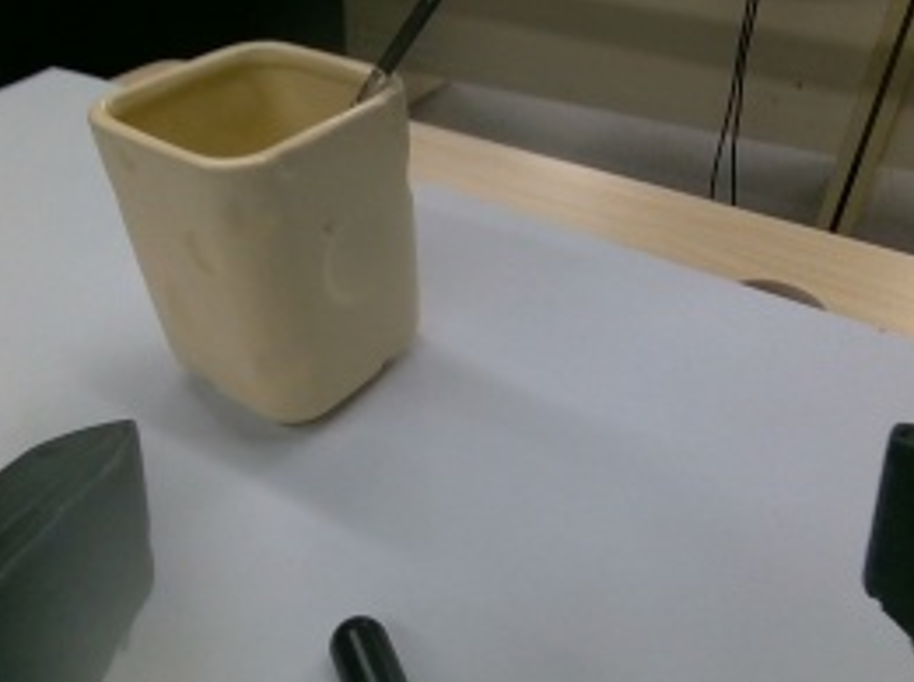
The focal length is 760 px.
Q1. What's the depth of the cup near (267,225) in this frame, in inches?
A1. I'd say 8.7 in.

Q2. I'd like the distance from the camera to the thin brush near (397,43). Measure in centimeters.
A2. Roughly 23.4 cm.

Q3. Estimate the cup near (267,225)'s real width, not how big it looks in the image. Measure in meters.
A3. 0.098 m wide.

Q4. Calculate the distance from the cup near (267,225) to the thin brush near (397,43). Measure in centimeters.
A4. About 7.1 cm.

